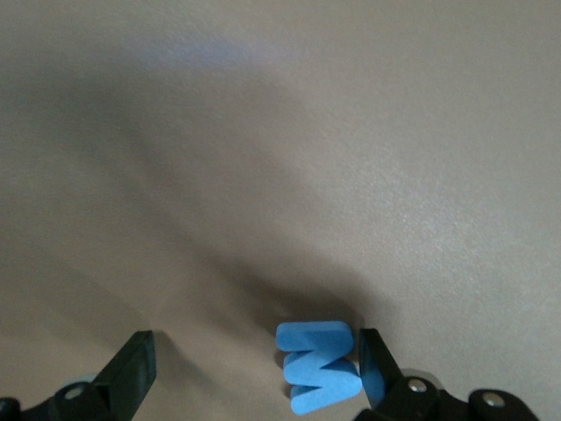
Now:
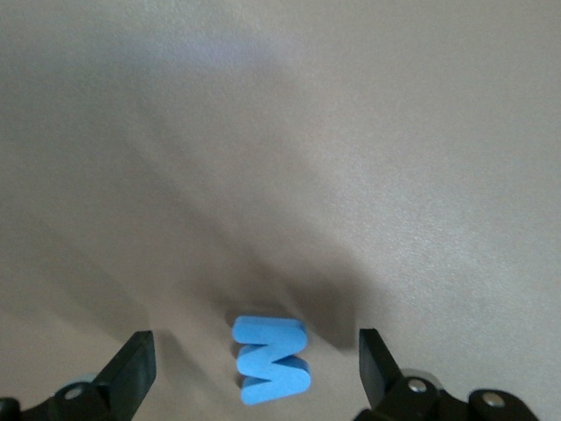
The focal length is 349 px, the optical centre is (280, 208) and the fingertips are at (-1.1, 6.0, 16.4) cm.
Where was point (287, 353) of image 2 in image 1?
[334, 357]
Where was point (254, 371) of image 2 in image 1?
[302, 379]
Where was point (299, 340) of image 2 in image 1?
[346, 342]
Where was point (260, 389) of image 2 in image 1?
[310, 398]
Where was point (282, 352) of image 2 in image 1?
[329, 356]
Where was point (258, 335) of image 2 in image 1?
[303, 341]
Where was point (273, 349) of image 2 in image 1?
[319, 354]
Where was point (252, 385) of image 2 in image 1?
[301, 394]
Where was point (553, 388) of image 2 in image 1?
out of view
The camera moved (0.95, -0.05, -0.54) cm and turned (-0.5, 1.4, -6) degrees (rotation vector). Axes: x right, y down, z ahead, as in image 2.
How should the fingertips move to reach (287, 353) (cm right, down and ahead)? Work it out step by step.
In image 1: (334, 357)
Lens distortion: small
Corrected for the turn = (334, 357) rotated by (0.5, -1.4, 6) degrees = (310, 357)
Disparity in x = 310 - 287 = 23 px
Pixels from centre = 310 - 280 = 30 px
Depth = (focal length × move right - pixels from centre × move ahead) / disparity = (349 × 0.95 - 30 × (-0.54)) / 23 = (331.55 - (-16.2)) / 23 = 347.75 / 23 = 15.1 cm
Right of the camera = (x - centre x) × depth / focal length = (287 - 280) × 15.1 / 349 = 0.3 cm
Down from the camera = (y - centre y) × depth / focal length = (353 - 208) × 15.1 / 349 = 6.3 cm
Offset = (right, down, depth) - fingertips = (0.3, 6.3, 15.1) - (-1.1, 6.0, 16.4) = (1.4, 0.3, -1.3) cm
Between the fingers? yes
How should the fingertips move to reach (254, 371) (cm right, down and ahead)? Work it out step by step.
In image 1: (302, 379)
Lens distortion: small
Corrected for the turn = (302, 379) rotated by (0.5, -1.4, 6) degrees = (276, 376)
Disparity in x = 276 - 254 = 22 px
Pixels from centre = 276 - 280 = -4 px
Depth = (focal length × move right - pixels from centre × move ahead) / disparity = (349 × 0.95 - (-4) × (-0.54)) / 22 = (331.55 - 2.16) / 22 = 329.39 / 22 = 15.0 cm
Right of the camera = (x - centre x) × depth / focal length = (254 - 280) × 15.0 / 349 = -1.1 cm
Down from the camera = (y - centre y) × depth / focal length = (371 - 208) × 15.0 / 349 = 7.0 cm
Offset = (right, down, depth) - fingertips = (-1.1, 7.0, 15.0) - (-1.1, 6.0, 16.4) = (0.0, 1.0, -1.4) cm
Between the fingers? yes
